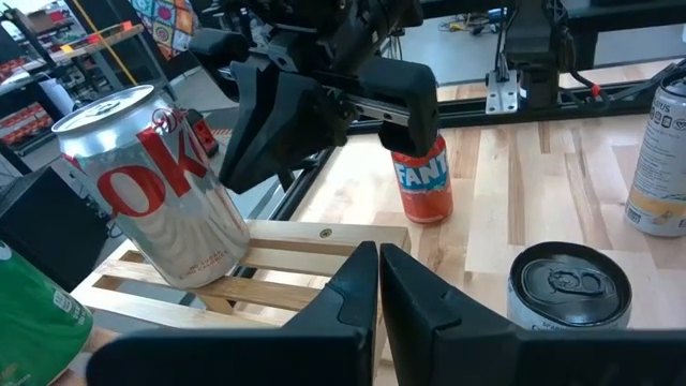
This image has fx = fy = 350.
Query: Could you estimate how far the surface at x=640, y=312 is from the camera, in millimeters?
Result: about 305mm
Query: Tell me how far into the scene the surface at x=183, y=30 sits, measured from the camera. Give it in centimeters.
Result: about 519.8cm
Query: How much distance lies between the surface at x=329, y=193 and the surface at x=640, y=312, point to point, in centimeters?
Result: about 41.2cm
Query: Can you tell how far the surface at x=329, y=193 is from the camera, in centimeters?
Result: about 57.9cm
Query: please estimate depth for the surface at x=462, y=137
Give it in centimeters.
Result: about 59.6cm
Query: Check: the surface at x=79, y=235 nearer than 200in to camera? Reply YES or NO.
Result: YES
